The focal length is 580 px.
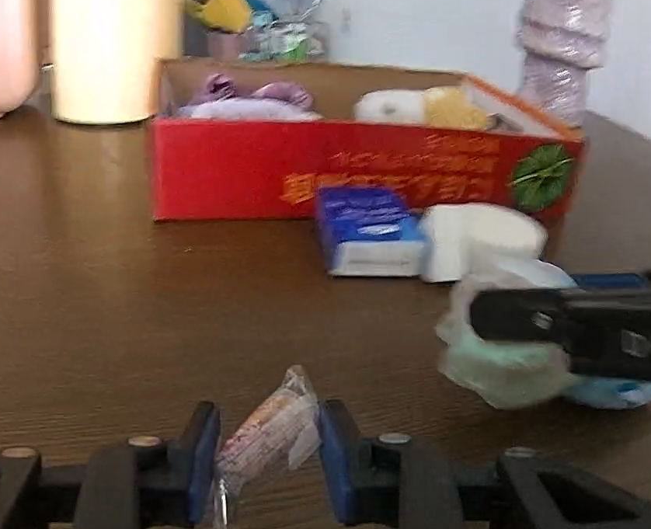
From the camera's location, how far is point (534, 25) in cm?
71.4

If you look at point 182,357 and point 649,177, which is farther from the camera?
point 649,177

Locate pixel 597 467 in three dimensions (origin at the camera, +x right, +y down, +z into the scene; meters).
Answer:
(0.118, 0.085, 0.218)

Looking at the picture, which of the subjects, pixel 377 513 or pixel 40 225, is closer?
pixel 377 513

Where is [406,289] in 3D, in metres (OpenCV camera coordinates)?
(0.046, 0.014, 0.328)

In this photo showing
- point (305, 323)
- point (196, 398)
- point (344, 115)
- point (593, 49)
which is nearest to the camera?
point (196, 398)

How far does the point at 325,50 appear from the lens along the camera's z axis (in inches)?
85.08

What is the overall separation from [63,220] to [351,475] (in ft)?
1.042

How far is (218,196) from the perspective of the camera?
365 mm

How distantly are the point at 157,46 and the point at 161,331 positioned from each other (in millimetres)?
368

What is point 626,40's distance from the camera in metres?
0.836

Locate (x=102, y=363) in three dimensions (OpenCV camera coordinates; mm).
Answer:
(-99, 44, 243)

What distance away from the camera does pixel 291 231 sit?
373 millimetres

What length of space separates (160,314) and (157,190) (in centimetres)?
10.7

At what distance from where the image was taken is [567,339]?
15.3 centimetres

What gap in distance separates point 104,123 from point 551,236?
1.396ft

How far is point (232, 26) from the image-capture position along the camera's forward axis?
2.517 metres

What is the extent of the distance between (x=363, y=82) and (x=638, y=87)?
0.561m

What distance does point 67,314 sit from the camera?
0.887ft

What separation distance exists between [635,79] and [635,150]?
0.688ft

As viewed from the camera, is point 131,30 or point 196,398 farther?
point 131,30

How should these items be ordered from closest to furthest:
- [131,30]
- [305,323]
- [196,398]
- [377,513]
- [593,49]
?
[377,513], [196,398], [305,323], [131,30], [593,49]

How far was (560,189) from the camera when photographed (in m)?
0.428
